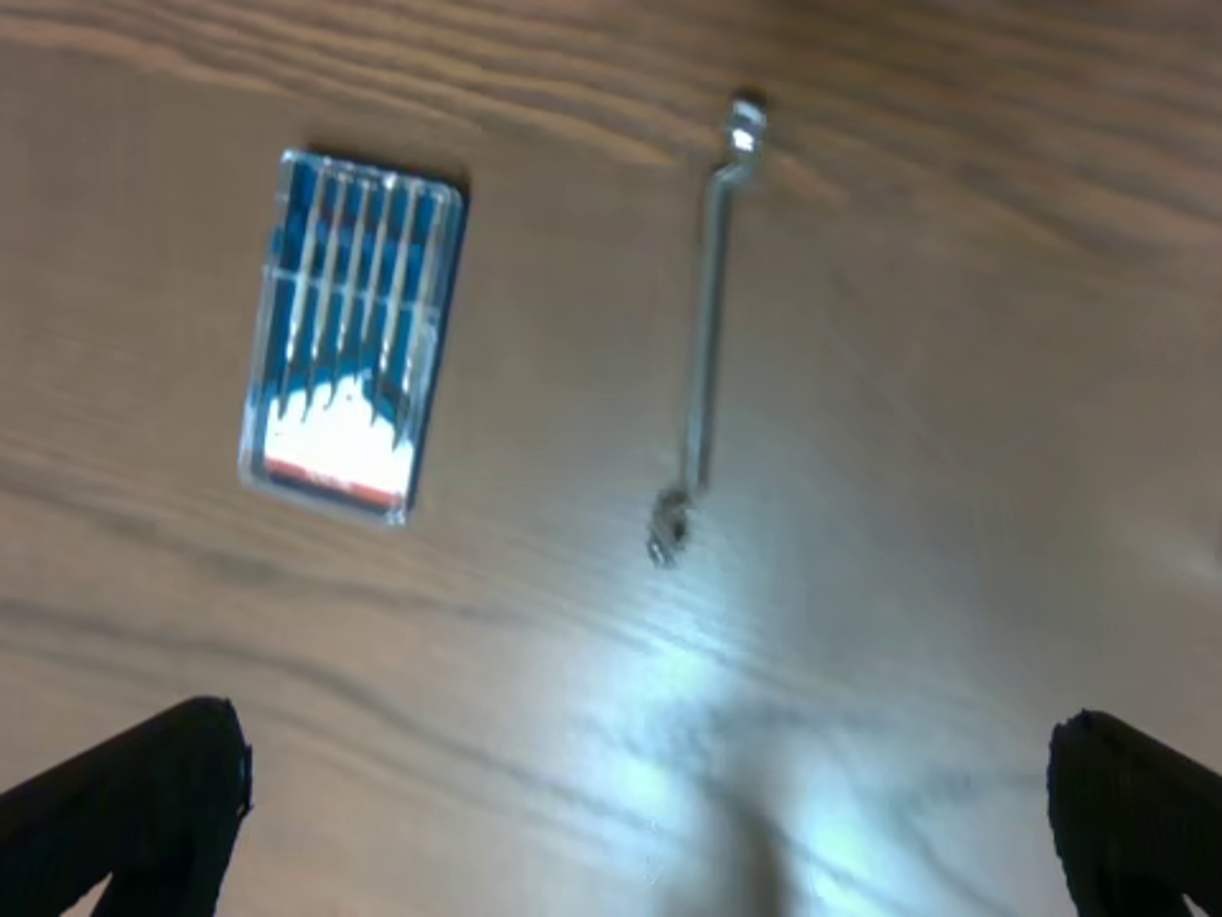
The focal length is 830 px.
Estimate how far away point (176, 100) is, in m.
0.326
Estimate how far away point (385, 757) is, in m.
0.354
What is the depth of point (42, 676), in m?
0.382
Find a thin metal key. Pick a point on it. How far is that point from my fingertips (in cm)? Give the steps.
Where the fingertips would meet: pixel (642, 752), depth ≈ 9.5 cm
Thin metal key: pixel (749, 118), depth ≈ 28.8 cm
Forward = object depth - fingertip depth = 28.8 - 9.5 = 19.3 cm
Right of the fingertips ≈ 3.5 cm
Down from the fingertips ≈ -15.3 cm
Total distance = √(forward² + right² + down²) = √(19.3² + 3.5² + (-15.3)²) = 24.9 cm
